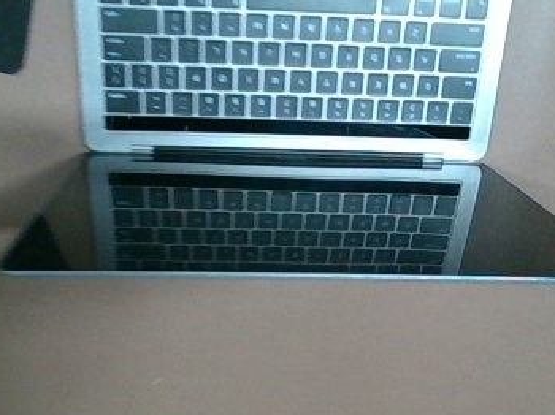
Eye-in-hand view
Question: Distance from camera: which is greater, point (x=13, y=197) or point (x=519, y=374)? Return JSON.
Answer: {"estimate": "point (x=519, y=374)"}

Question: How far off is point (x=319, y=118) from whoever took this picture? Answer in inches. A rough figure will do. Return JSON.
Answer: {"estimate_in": 18}

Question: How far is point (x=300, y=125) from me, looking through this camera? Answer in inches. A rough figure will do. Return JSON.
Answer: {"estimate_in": 18}

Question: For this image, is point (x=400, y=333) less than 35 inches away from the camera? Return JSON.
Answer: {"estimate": true}

